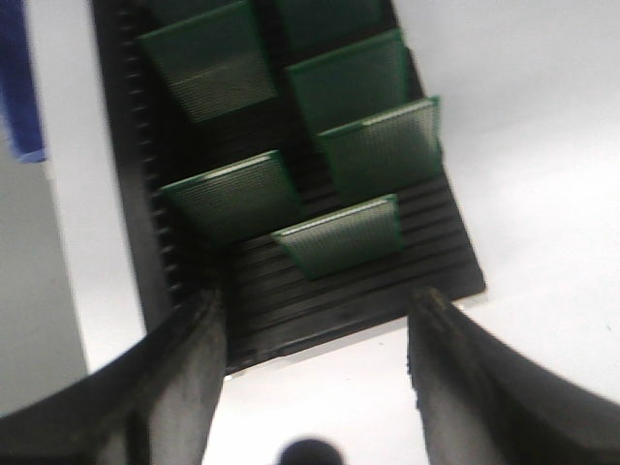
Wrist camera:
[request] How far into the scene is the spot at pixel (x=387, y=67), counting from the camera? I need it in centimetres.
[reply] Roughly 25.6 cm from the viewpoint.
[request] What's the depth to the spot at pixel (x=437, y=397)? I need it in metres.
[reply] 0.100 m from the camera.
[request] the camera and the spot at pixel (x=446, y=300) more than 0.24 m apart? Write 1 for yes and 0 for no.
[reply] 0
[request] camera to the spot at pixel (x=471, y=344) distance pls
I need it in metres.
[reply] It's 0.088 m away.
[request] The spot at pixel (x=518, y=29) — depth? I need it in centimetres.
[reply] Roughly 34.5 cm from the viewpoint.
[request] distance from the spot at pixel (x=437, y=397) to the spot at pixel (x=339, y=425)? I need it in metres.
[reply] I get 0.226 m.
